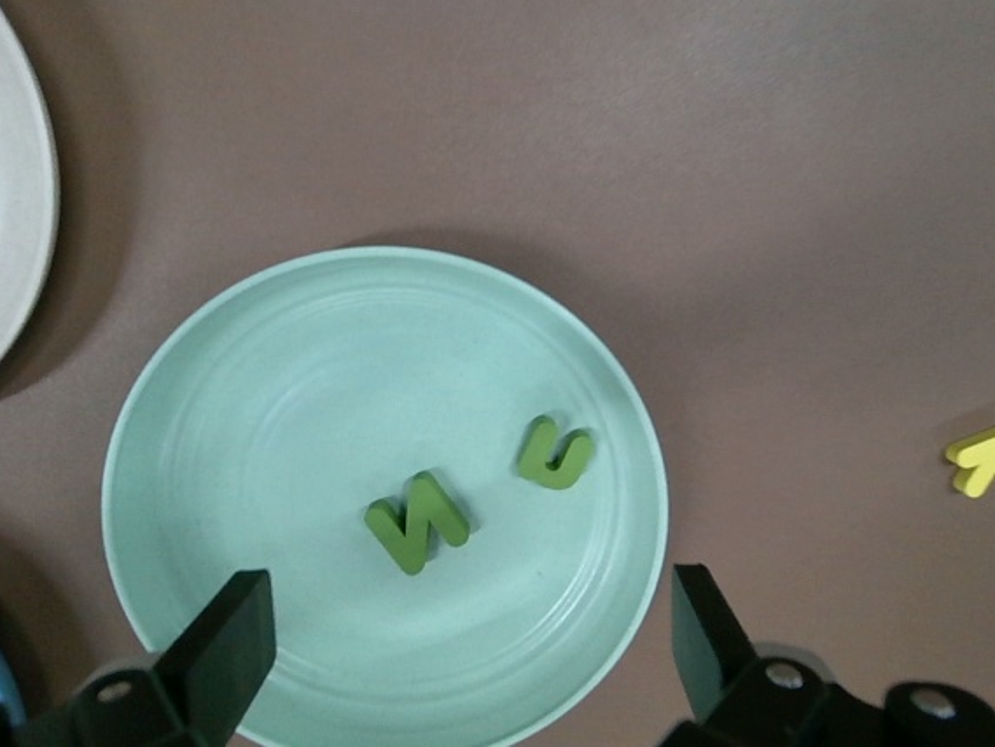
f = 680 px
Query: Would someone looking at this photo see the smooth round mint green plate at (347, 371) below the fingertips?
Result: no
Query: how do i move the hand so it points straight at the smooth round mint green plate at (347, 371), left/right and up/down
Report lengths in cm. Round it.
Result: 5 cm left, 3 cm up
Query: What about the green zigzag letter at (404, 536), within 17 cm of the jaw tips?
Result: yes
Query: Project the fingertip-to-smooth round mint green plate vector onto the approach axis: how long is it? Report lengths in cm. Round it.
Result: ~9 cm
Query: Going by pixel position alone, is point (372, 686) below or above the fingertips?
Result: below
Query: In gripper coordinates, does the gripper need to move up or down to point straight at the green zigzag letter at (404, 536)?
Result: down
